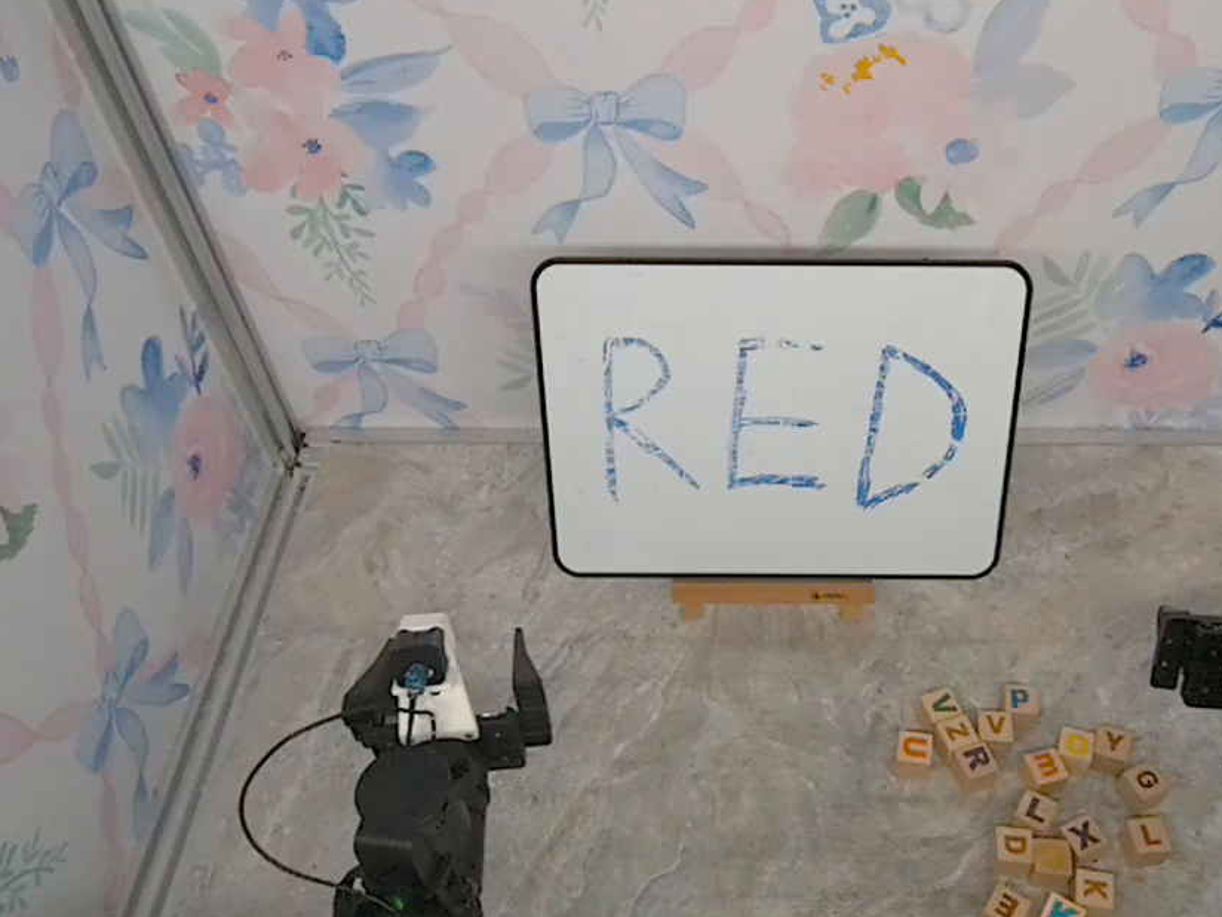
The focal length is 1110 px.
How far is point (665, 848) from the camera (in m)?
0.937
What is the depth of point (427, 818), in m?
0.651
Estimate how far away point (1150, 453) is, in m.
1.226
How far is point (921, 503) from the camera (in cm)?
101.4
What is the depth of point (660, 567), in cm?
104.0
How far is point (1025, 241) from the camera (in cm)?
108.3
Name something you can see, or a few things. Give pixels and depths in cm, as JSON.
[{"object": "wooden block letter E", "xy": [1007, 908], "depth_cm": 87.5}, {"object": "whiteboard with blue RED", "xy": [702, 419], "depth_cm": 98.4}, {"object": "wooden block letter G", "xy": [1147, 785], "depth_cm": 94.2}, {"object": "wooden block letter L", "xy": [1148, 839], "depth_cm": 91.2}, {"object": "wooden whiteboard easel stand", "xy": [851, 597], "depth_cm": 104.1}]
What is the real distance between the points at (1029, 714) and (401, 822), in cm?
57.2
